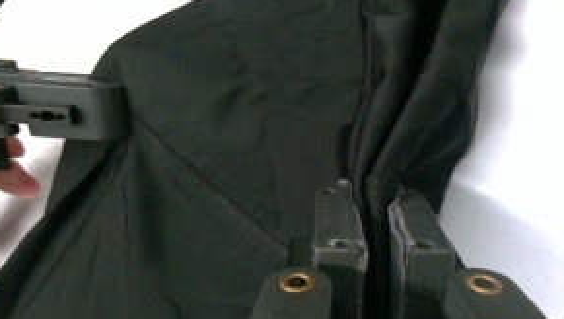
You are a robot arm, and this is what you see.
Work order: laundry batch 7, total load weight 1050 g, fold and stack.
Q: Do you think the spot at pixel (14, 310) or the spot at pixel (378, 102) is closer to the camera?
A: The spot at pixel (378, 102)
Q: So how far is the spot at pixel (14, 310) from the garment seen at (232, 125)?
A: Around 14.3 cm
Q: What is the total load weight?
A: The total load weight is 1050 g.
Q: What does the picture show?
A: A black garment lies on a white surface, with gripper jaws at the bottom and another dark gripper-like device at the left.
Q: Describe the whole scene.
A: Black fabric with visible seams and folds is spread over a white surface. Two dark gripper jaws reach in from the bottom with a fold of the fabric between them. At the left, another dark gripper-like device is against the fabric, with a person's fingers just below it.
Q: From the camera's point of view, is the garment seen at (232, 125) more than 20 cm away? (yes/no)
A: No
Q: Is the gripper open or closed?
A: Nearly closed, with fabric between the jaws.
